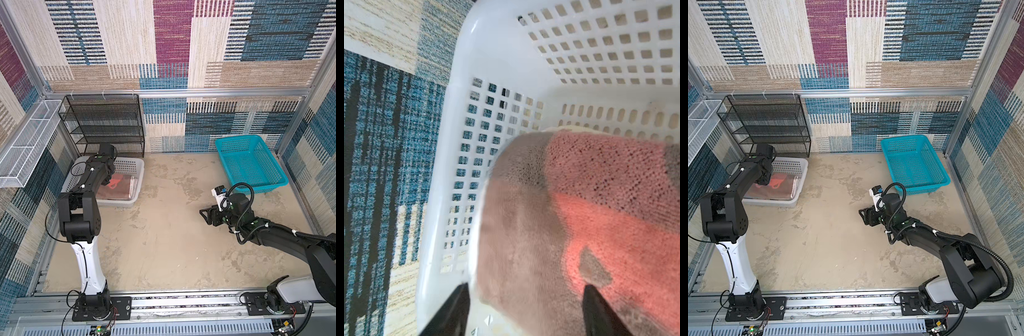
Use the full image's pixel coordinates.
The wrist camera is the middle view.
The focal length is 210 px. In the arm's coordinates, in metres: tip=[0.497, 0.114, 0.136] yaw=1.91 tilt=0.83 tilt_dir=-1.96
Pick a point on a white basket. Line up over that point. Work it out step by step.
White basket: pixel (498, 59)
Spot straight below the gripper: (572, 244)
Offset right in the image ~ -0.059 m
Offset up in the image ~ 0.130 m
Image right, in the arm's axes = (cos(yaw), sin(yaw)) = (cos(1.91), sin(1.91)) = (-0.333, 0.943)
Image up, in the arm's axes = (-sin(yaw), cos(yaw)) = (-0.943, -0.333)
Move = offset right * image right + offset up * image up = -0.059 * (-0.333, 0.943) + 0.130 * (-0.943, -0.333) = (-0.103, -0.099) m
Target = tip + move = (0.497, 0.114) + (-0.103, -0.099) = (0.394, 0.015) m
Length of the move = sqrt((-0.103)**2 + (-0.099)**2) = 0.143 m
Already lined up (within 0.02 m)? 0.143 >= 0.02, so no
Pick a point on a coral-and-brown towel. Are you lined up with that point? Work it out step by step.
Coral-and-brown towel: pixel (657, 234)
Spot straight below the gripper: (572, 244)
Offset right in the image ~ 0.048 m
Offset up in the image ~ 0.015 m
Image right, in the arm's axes = (cos(yaw), sin(yaw)) = (cos(1.91), sin(1.91)) = (-0.333, 0.943)
Image up, in the arm's axes = (-sin(yaw), cos(yaw)) = (-0.943, -0.333)
Move = offset right * image right + offset up * image up = 0.048 * (-0.333, 0.943) + 0.015 * (-0.943, -0.333) = (-0.030, 0.040) m
Target = tip + move = (0.497, 0.114) + (-0.030, 0.040) = (0.467, 0.154) m
Length of the move = sqrt((-0.030)**2 + 0.040**2) = 0.050 m
Lined up (within 0.02 m)? 0.050 >= 0.02, so no
